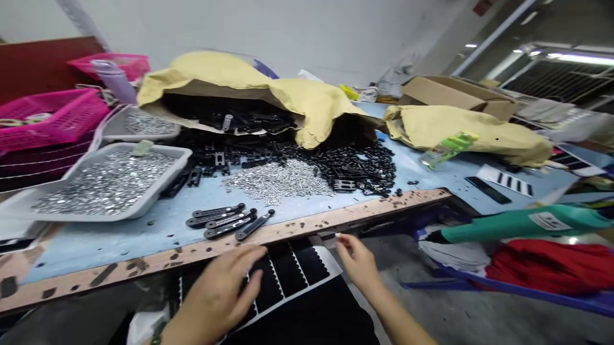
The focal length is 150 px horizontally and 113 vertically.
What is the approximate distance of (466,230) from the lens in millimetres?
247

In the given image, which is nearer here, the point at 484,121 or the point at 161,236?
the point at 161,236

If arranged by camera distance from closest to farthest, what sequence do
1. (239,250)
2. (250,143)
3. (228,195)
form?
(239,250)
(228,195)
(250,143)

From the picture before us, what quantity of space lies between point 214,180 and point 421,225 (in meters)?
0.908

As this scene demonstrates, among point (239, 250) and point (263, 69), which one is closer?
point (239, 250)

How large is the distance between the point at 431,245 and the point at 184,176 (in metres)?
0.949

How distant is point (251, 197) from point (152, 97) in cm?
38.7

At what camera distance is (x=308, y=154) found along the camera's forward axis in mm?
558

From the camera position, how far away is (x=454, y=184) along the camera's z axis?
0.577 meters

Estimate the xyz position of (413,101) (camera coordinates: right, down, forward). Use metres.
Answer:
(0.836, -0.720, 1.142)

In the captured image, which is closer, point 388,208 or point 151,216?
point 151,216

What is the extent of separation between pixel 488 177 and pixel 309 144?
2.601 feet

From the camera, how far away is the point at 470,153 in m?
0.698

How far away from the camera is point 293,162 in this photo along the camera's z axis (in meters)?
0.502

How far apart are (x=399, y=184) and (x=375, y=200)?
0.478 feet

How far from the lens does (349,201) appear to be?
434 millimetres

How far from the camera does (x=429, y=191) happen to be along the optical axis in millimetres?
541

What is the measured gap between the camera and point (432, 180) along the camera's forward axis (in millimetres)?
574

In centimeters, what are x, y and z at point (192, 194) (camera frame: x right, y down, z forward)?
(-26.4, 6.9, 36.3)

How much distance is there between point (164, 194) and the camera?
340mm

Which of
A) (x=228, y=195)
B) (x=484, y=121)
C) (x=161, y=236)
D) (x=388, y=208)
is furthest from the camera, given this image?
(x=484, y=121)

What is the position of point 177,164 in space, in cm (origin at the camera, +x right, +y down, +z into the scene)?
(-30.0, -2.8, 36.2)

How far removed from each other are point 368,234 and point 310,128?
100.9cm
